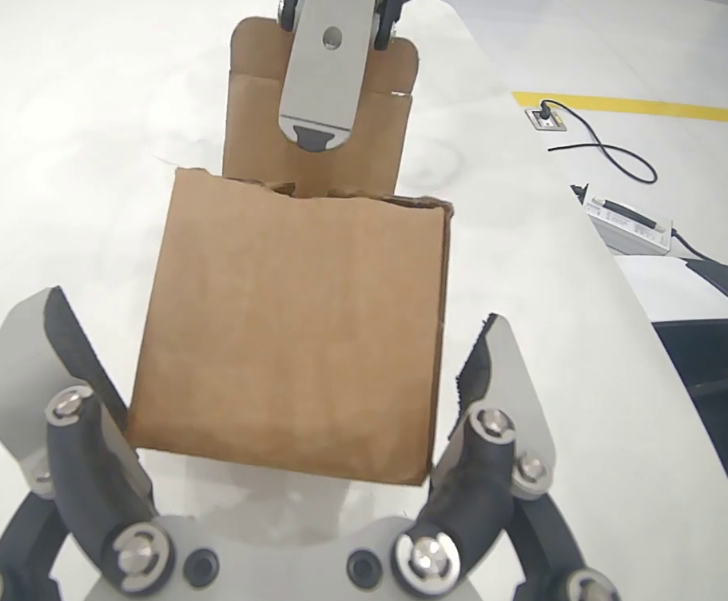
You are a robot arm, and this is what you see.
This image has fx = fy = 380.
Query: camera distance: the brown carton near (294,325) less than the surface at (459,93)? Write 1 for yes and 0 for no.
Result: 1
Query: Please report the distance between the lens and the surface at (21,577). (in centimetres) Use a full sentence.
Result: The distance from the camera to the surface at (21,577) is 5.4 cm.
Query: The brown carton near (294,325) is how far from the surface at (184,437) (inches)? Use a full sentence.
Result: From the surface at (184,437) to the brown carton near (294,325) it is 1.6 in.
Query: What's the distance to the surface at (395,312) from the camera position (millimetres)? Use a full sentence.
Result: From where the picture was taken, the surface at (395,312) is about 110 mm away.
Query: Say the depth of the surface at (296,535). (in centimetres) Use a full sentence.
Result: From the viewpoint of this photo, the surface at (296,535) is 14.7 cm away.
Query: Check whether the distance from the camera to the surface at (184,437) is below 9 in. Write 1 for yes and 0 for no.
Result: 1
